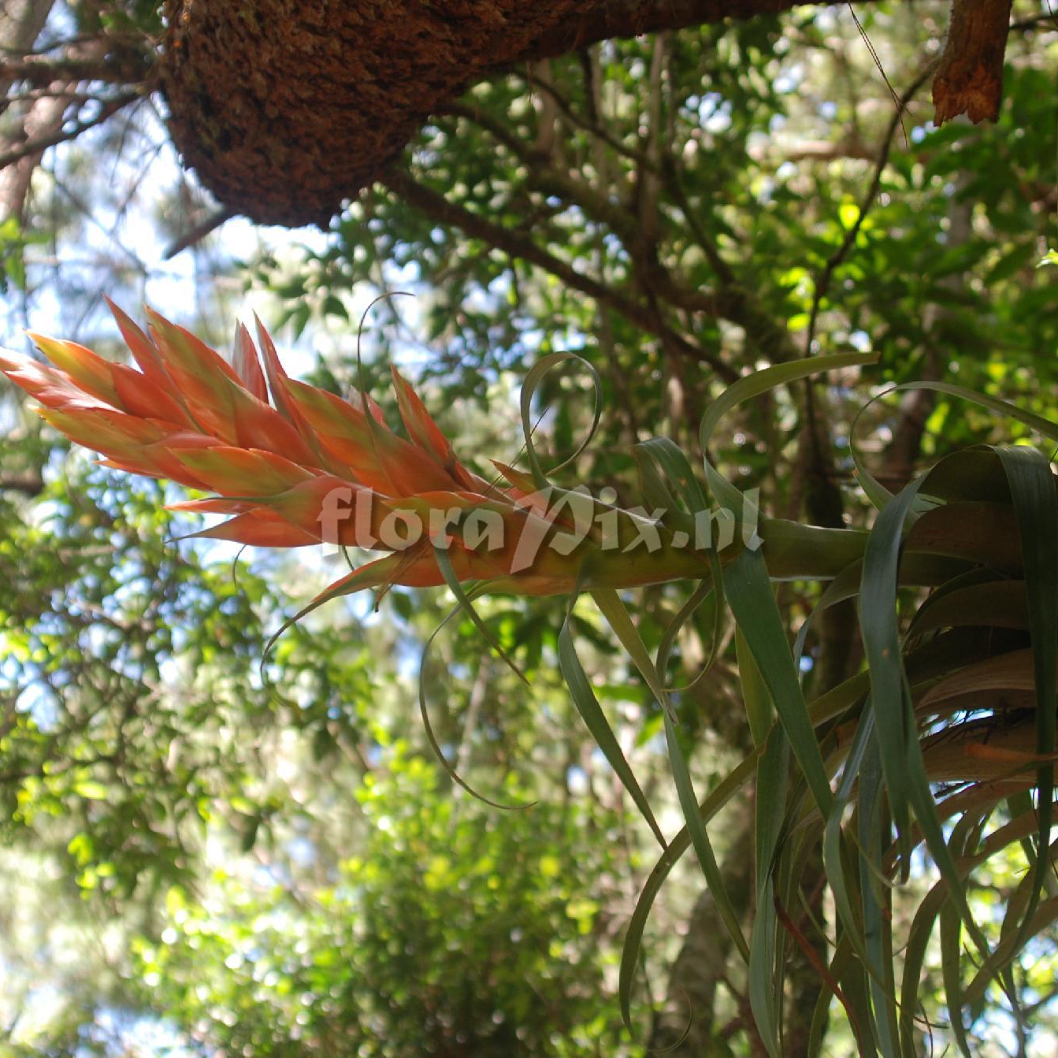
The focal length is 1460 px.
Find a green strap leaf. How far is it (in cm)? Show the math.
Pixel: (1039, 618)
Endpoints: (1025, 447), (1034, 906)
Apparent size = sqrt((1034 - 1025)^2 + (906 - 447)^2) = 459 px
Physical size: about 18.0 cm
Depth = focal length * physical size / apparent size = 1460 * 18.0 / 459 = 57.3 cm
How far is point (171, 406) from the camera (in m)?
0.652
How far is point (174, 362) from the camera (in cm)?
63.4
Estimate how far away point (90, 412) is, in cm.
64.3
